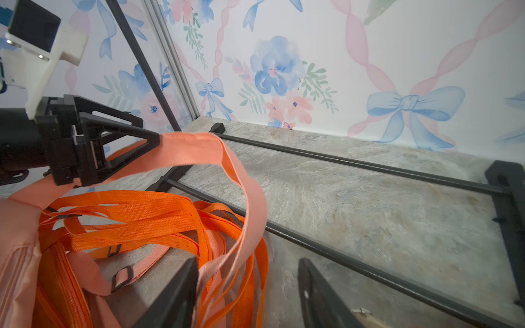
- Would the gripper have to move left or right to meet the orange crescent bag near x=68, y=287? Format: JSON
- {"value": "left"}
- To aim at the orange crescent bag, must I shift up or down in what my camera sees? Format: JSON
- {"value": "down"}
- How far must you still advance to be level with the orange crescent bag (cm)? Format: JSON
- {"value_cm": 8.1}
